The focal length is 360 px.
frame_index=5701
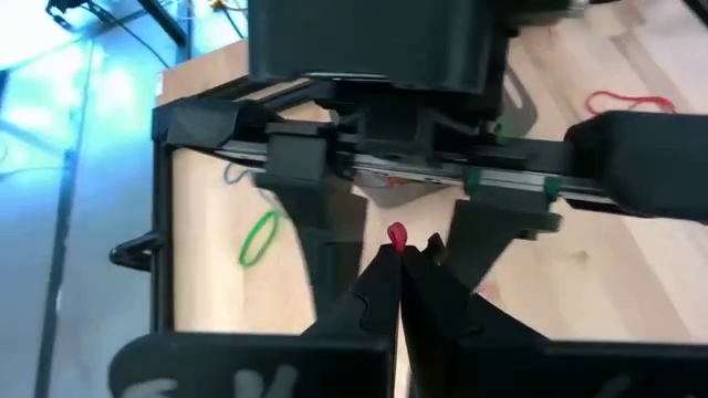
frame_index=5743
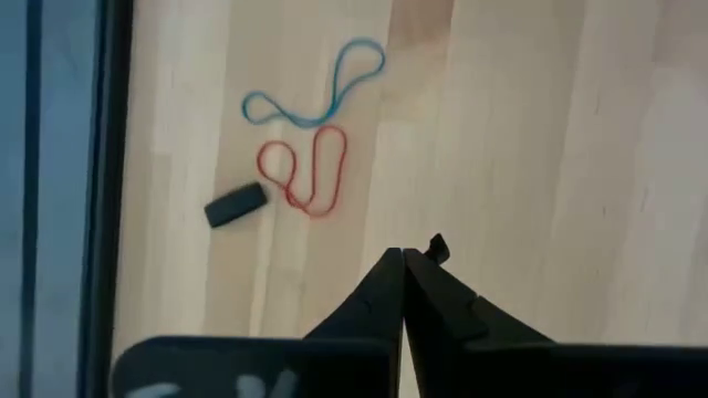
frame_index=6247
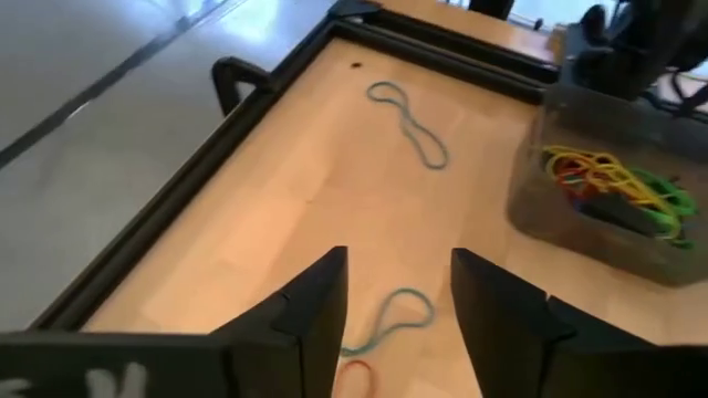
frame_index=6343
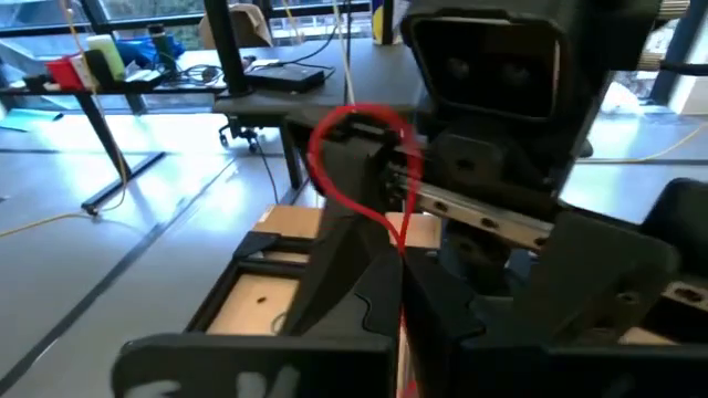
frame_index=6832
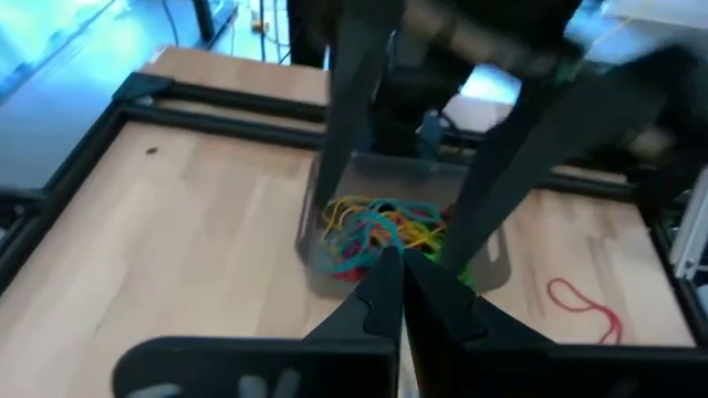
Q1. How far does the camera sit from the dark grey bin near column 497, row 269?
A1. About 0.34 m.

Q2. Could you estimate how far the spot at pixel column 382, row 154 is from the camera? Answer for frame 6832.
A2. About 0.46 m.

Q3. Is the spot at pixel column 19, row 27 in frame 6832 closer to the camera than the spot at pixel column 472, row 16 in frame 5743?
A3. No.

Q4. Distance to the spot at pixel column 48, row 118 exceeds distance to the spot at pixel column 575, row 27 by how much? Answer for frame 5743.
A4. About 0.09 m.

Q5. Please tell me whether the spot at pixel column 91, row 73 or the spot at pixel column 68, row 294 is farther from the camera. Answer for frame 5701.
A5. The spot at pixel column 91, row 73.

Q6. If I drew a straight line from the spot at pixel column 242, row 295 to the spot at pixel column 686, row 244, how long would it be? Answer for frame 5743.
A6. About 0.35 m.

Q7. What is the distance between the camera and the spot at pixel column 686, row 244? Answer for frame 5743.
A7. About 0.25 m.

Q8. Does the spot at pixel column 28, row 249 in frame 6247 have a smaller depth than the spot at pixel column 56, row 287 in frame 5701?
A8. Yes.

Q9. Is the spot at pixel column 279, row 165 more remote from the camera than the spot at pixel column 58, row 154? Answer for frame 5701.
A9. No.

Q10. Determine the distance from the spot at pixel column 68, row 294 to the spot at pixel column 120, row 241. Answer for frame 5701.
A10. About 0.31 m.

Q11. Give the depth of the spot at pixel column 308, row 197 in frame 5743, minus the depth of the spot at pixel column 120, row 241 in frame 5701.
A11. -1.32 m.

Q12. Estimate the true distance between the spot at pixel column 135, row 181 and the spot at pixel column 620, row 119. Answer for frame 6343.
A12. About 3.72 m.

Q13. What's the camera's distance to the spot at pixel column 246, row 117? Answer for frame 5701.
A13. About 0.14 m.

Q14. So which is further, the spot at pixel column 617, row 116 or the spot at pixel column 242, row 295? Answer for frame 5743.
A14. The spot at pixel column 242, row 295.

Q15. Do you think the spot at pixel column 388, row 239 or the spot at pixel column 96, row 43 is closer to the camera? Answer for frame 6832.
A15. The spot at pixel column 388, row 239.

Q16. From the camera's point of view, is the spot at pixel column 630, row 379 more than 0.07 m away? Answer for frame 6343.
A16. No.

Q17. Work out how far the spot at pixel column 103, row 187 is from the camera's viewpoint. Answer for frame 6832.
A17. About 0.41 m.

